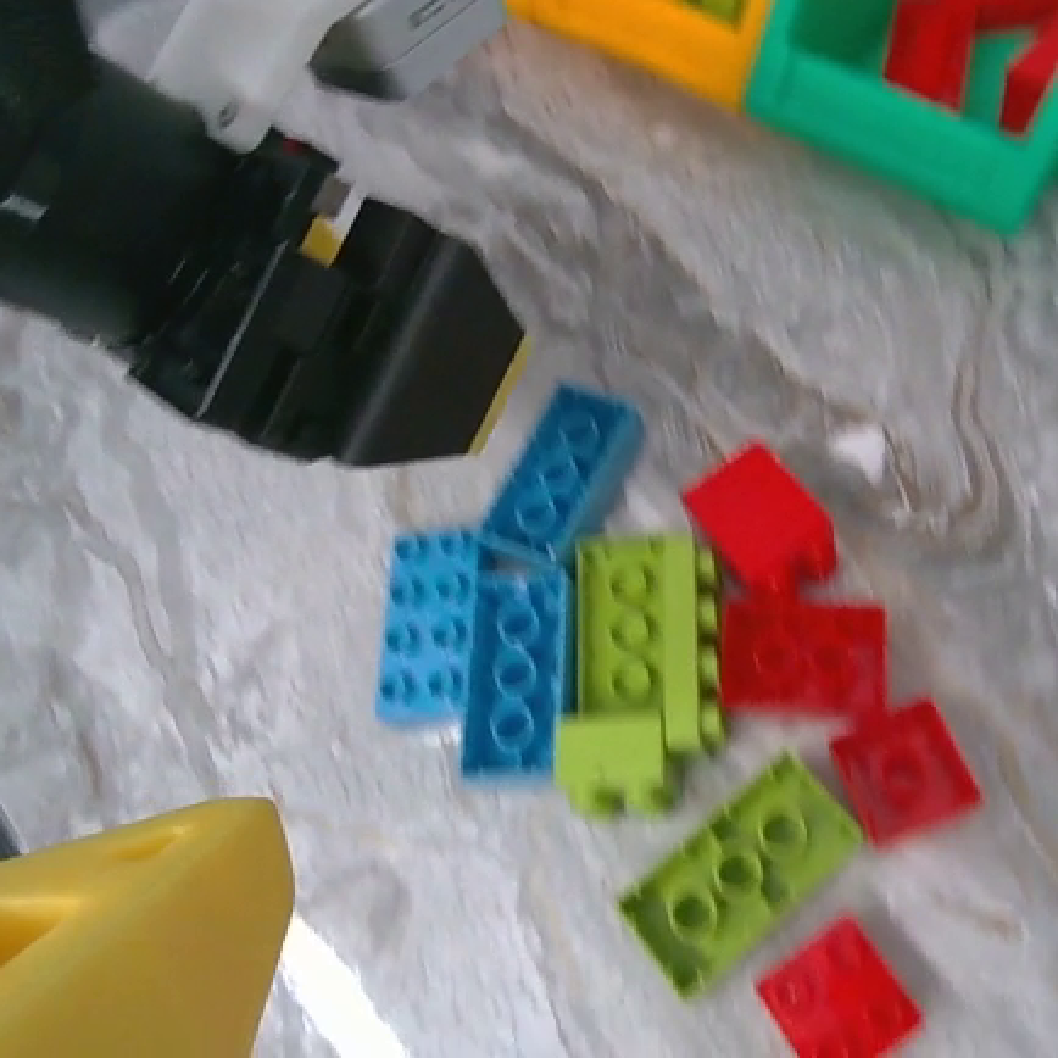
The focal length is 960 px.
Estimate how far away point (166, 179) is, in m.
0.194
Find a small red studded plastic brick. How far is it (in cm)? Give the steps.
Pixel: (910, 783)
Edges: (875, 717), (931, 828)
Span in pixels = √((931 - 875)² + (828 - 717)²) = 124 px
True span ≈ 3.2 cm
Distance from the camera = focal length × true span / span in pixels = 960 × 3.2 / 124 = 24.8 cm
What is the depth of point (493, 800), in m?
0.298
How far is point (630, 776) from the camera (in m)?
0.263
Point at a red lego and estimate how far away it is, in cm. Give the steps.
Pixel: (773, 535)
Edges: (722, 466), (807, 580)
Span in pixels = √((807 - 722)² + (580 - 466)²) = 142 px
True span ≈ 4.4 cm
Distance from the camera = focal length × true span / span in pixels = 960 × 4.4 / 142 = 29.7 cm
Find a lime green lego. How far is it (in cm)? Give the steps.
Pixel: (786, 837)
Edges: (651, 954), (830, 796)
Span in pixels = √((830 - 651)² + (954 - 796)²) = 239 px
True span ≈ 6.4 cm
Distance from the camera = focal length × true span / span in pixels = 960 × 6.4 / 239 = 25.7 cm
